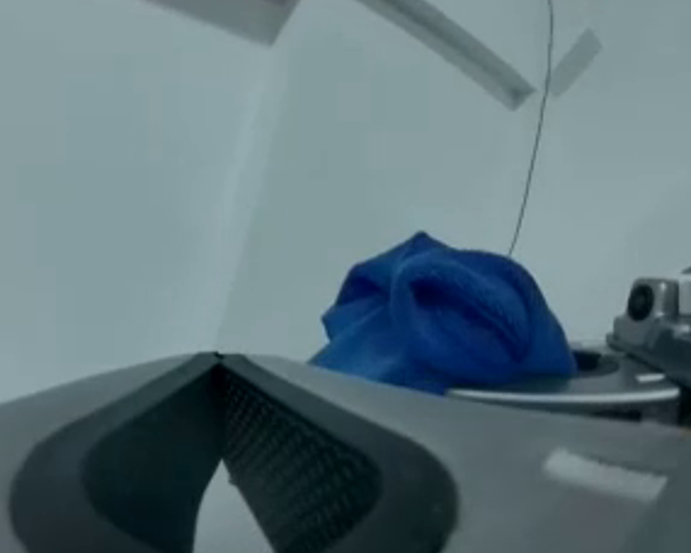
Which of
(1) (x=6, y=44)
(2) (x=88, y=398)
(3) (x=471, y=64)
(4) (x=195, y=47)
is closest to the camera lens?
(2) (x=88, y=398)

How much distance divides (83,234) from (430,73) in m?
0.761

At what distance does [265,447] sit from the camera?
3.83 inches

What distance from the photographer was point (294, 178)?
1.955 feet

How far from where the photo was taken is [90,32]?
402 mm

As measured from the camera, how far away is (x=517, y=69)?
84.1cm

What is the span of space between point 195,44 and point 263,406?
2.136 feet

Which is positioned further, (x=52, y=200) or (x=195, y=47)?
(x=195, y=47)

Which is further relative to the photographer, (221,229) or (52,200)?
(221,229)

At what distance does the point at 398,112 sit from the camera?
0.697 meters

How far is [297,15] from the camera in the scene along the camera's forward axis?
533 millimetres

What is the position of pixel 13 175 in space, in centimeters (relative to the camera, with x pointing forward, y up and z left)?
(40.3, 13.2, 51.5)

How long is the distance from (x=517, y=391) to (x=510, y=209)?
3.164 feet

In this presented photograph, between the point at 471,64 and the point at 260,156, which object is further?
the point at 471,64

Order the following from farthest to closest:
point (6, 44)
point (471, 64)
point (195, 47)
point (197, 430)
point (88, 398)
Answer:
1. point (471, 64)
2. point (195, 47)
3. point (6, 44)
4. point (197, 430)
5. point (88, 398)

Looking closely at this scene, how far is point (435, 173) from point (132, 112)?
63.1 cm

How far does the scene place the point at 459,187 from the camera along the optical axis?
0.864 m

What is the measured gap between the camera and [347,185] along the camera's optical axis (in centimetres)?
66.5

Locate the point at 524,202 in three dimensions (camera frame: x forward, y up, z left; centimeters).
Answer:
(99.6, 17.4, -48.7)

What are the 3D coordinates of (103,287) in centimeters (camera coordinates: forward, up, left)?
(55.2, -4.0, 41.0)

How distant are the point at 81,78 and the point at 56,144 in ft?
0.396

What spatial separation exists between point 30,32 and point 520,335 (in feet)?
2.312

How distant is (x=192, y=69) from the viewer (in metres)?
0.529
